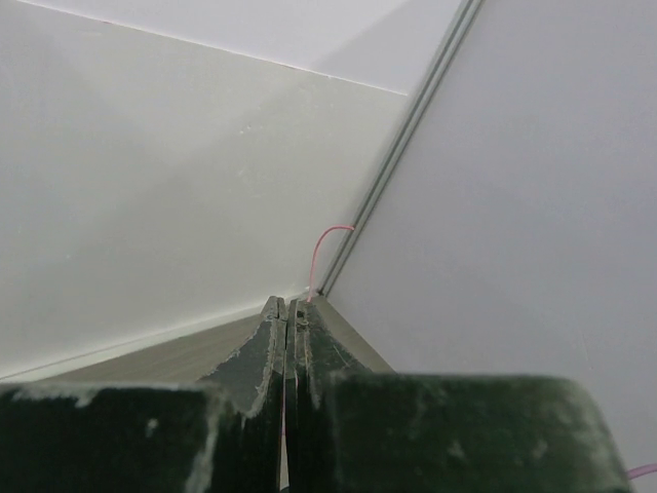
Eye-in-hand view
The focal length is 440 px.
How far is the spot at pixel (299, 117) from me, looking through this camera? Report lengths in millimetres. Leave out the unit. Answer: 818
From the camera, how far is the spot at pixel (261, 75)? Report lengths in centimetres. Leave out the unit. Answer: 70.4
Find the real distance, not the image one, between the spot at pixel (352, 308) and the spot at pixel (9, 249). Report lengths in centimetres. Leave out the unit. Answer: 85.0
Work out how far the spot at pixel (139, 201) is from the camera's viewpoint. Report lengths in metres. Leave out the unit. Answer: 0.689
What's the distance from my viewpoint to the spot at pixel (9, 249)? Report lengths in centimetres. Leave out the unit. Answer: 58.8
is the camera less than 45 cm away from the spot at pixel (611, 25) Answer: Nope.
